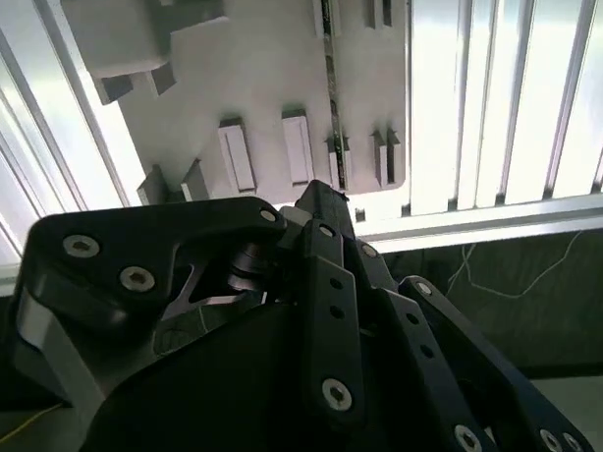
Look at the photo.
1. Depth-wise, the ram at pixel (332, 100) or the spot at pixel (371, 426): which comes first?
spot at pixel (371, 426)
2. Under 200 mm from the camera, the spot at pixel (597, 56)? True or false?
false
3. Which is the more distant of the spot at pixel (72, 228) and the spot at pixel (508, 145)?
spot at pixel (508, 145)
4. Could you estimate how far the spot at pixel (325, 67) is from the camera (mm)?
269
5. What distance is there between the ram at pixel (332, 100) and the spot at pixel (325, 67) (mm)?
23
